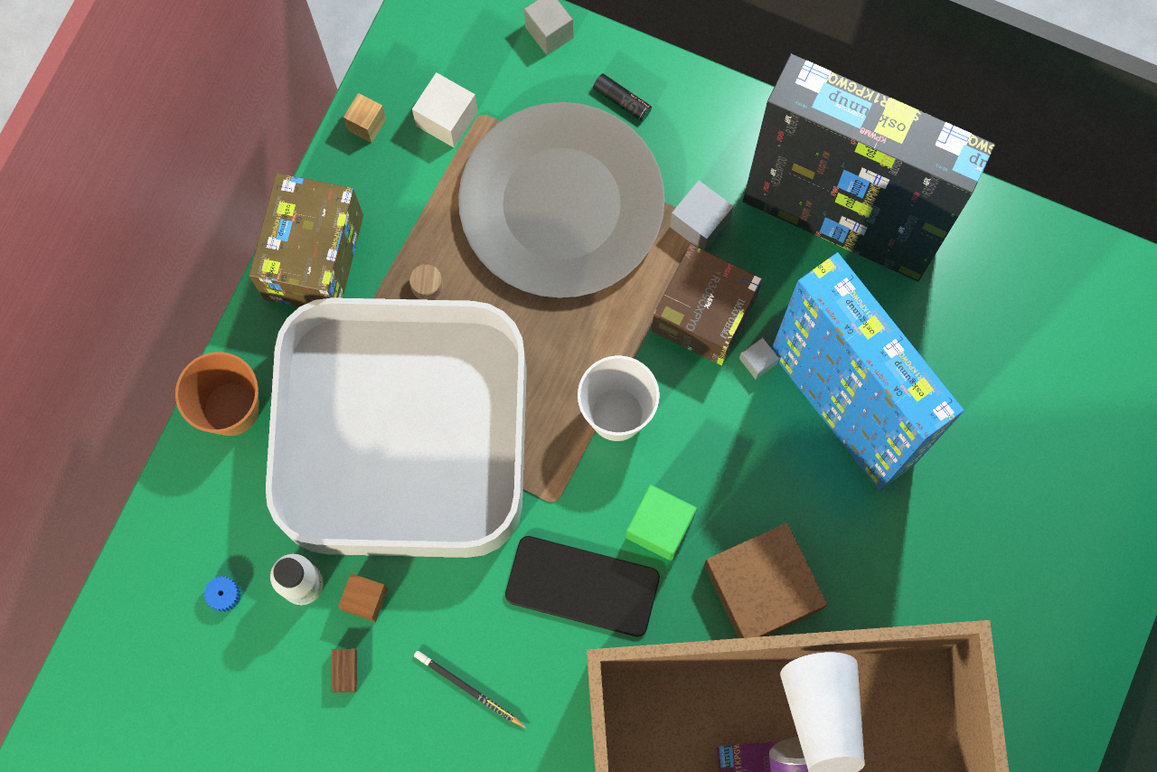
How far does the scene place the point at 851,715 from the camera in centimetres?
174.6

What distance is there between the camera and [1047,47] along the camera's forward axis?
6.459 feet

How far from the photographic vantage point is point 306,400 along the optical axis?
6.591ft

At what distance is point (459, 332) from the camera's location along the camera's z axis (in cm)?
202.6

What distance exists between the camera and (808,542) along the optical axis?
6.475 ft

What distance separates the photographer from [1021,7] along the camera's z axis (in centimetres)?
296.2

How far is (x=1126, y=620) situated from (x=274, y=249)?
3.309 ft

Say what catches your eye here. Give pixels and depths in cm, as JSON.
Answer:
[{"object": "cube", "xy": [445, 109], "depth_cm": 204.0}, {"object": "box", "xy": [706, 304], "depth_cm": 196.2}]

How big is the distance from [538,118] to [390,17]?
0.222 meters

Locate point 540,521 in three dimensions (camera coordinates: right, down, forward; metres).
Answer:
(-0.041, 0.149, 1.981)

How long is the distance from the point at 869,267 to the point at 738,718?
1.737ft

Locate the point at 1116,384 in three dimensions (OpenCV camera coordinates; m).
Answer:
(0.601, -0.002, 2.013)

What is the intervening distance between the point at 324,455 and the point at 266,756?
13.02 inches

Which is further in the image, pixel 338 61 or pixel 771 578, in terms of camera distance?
pixel 338 61

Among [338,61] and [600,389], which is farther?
[338,61]

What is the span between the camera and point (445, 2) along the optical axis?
212.7 centimetres

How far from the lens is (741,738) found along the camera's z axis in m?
1.922
